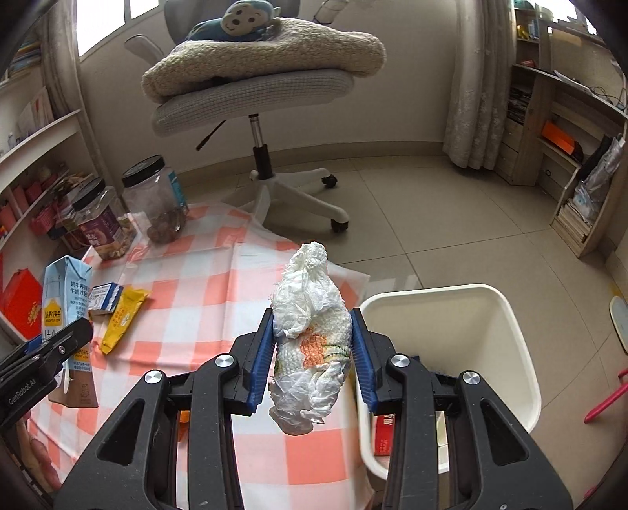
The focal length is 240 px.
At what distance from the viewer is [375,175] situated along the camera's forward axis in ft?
3.560

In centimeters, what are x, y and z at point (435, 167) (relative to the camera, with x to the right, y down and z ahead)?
(65.5, -47.8, 112.8)

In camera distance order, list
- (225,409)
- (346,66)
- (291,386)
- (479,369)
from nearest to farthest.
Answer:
(225,409)
(291,386)
(479,369)
(346,66)

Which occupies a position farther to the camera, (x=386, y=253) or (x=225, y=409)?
(x=386, y=253)

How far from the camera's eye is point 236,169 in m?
1.226

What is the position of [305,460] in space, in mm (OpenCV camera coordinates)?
(-8, 193, 168)

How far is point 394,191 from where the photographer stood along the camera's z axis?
3.197 feet

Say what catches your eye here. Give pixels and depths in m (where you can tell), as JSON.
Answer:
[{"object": "crumpled white tissue wad", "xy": [310, 334], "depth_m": 0.105}, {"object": "swivel chair", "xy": [255, 97], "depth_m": 0.386}, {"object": "white bin", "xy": [510, 334], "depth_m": 0.231}, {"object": "carton", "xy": [67, 297]}]

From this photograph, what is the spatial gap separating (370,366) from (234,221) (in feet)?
1.382

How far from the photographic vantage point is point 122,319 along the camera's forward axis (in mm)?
288

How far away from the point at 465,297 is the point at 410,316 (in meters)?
0.087

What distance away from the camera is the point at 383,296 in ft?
0.953

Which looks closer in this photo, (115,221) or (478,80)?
(115,221)

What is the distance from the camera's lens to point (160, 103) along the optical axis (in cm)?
39.4

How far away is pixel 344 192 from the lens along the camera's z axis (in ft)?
3.237

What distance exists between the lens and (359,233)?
79.4 cm

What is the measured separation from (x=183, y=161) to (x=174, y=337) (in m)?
1.198

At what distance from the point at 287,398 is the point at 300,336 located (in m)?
0.029
